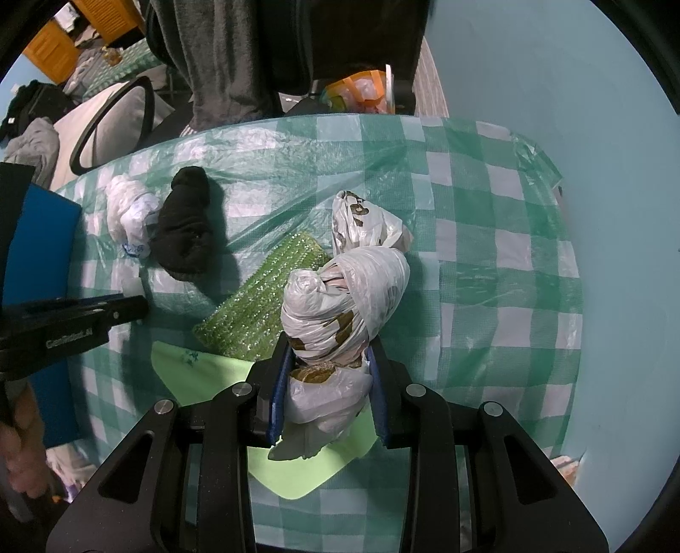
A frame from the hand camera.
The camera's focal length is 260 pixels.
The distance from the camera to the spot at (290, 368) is 10 centimeters.
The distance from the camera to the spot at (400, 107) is 79 centimeters.
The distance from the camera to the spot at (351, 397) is 9 centimeters.
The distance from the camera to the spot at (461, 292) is 16 centimeters.
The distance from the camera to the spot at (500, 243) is 16 centimeters.
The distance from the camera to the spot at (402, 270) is 12 centimeters.
